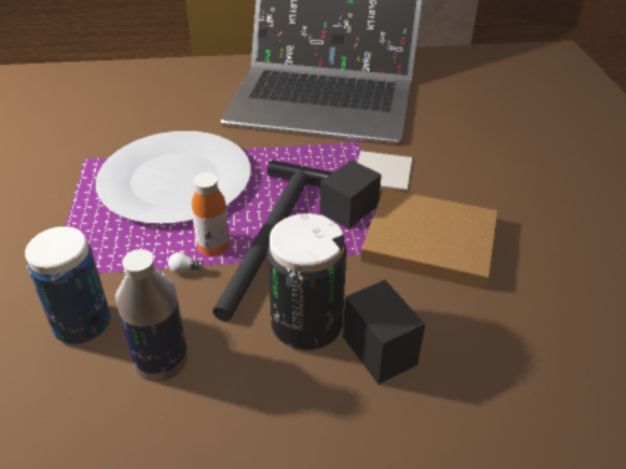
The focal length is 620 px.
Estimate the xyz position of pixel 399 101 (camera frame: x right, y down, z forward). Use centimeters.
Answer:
(15.9, -24.7, 114.4)

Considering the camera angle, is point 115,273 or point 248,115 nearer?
point 115,273

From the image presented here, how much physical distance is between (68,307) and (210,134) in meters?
0.45

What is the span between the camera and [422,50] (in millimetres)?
1324

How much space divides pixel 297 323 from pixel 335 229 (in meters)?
0.12

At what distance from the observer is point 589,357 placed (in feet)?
2.43

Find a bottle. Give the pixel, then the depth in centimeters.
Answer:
[151, 319], 63.8 centimeters

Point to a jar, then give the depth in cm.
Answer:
(306, 280), 65.6 cm

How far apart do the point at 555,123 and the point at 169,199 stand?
688 mm

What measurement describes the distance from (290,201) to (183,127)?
30.6cm

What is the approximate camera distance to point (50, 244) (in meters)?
0.68

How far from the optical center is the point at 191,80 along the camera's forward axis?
1223mm

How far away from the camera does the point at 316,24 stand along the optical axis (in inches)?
47.42

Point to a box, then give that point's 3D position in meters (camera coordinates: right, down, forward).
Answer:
(431, 238), at (0.160, 0.004, 0.851)

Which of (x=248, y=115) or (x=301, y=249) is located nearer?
(x=301, y=249)

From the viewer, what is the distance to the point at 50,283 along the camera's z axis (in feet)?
2.19

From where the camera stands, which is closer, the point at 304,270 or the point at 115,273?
the point at 304,270

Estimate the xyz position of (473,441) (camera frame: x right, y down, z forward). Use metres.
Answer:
(0.164, 0.212, 0.660)

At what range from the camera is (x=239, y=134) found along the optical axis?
42.46 inches

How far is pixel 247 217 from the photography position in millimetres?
915
